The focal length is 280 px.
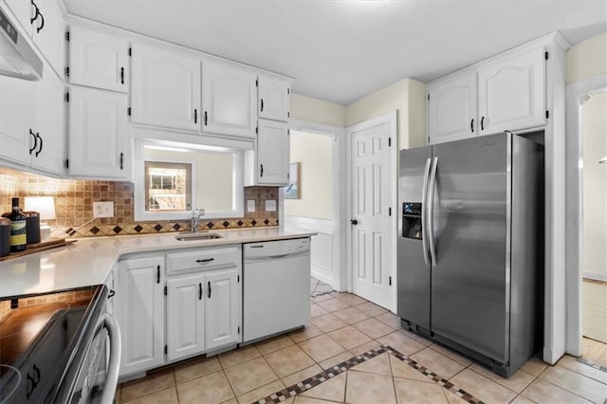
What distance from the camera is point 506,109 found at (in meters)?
2.27

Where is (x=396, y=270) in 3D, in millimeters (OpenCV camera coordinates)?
(924, 680, 2773)

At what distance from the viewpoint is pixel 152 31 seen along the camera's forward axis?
2047 mm

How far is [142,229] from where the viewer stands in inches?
93.5

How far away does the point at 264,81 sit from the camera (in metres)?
2.63

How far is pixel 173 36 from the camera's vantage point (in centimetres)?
211

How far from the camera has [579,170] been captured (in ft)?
6.87

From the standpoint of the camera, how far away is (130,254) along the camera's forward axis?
1765mm

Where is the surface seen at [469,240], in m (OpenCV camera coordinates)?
(1.20, 0.28, 2.02)

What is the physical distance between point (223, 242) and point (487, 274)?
1.88 m

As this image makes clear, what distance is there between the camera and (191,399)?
5.55 ft

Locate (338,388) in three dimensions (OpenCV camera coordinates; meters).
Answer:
(0.22, 1.19, 1.79)

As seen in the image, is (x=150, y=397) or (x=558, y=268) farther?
(x=558, y=268)

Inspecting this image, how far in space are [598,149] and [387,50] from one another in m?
3.75

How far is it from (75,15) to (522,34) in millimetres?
3121

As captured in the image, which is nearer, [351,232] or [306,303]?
[306,303]

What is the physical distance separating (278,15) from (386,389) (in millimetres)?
2530

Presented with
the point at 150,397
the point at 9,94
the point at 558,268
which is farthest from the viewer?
the point at 558,268

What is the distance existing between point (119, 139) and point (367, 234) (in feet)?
8.46

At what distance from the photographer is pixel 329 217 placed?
3.87 metres

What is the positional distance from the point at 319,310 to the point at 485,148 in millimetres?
2174

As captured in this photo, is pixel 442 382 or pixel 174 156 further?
pixel 174 156

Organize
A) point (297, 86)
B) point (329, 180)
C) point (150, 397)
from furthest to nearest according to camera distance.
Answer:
point (329, 180)
point (297, 86)
point (150, 397)
